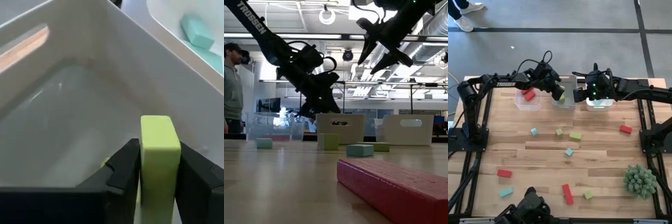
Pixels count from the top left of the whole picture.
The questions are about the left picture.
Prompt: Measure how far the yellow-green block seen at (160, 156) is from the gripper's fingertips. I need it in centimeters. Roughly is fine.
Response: about 3 centimeters

